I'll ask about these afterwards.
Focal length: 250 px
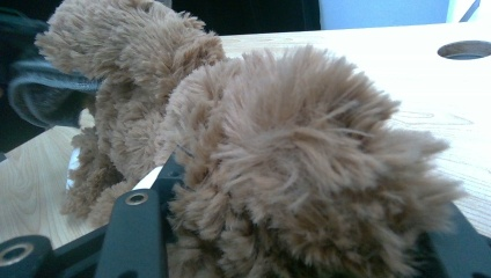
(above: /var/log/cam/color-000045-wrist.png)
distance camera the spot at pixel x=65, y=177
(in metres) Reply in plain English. 0.32 meters.
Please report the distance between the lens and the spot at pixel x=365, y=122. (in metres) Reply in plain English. 0.07 meters from the camera.
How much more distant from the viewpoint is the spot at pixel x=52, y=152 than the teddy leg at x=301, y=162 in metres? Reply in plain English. Around 0.33 meters, I think.
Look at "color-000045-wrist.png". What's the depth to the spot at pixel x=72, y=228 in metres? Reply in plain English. It's 0.23 meters away.
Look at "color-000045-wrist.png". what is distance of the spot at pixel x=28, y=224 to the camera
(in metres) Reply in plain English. That's 0.26 meters.
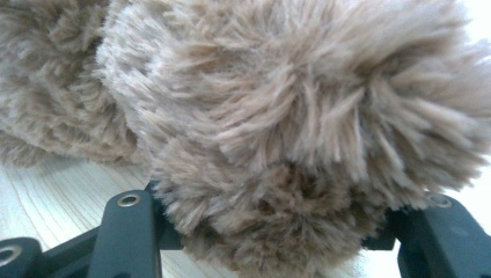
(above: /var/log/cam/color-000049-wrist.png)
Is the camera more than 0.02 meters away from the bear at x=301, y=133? Yes
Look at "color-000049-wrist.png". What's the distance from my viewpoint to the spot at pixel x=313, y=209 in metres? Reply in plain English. Its depth is about 0.07 meters.
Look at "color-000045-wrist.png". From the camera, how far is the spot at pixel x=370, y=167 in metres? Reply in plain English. Its depth is about 0.06 meters.
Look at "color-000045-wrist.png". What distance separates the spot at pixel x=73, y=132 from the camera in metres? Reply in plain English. That's 0.44 meters.
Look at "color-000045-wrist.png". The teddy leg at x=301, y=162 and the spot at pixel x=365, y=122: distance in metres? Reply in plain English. The distance is about 0.02 meters.
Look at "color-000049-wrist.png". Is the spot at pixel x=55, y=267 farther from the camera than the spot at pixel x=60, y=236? No
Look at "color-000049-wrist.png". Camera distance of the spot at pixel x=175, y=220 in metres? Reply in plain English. Roughly 0.07 meters from the viewpoint.
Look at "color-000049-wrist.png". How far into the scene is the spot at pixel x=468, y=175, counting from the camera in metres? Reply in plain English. Roughly 0.06 meters from the viewpoint.
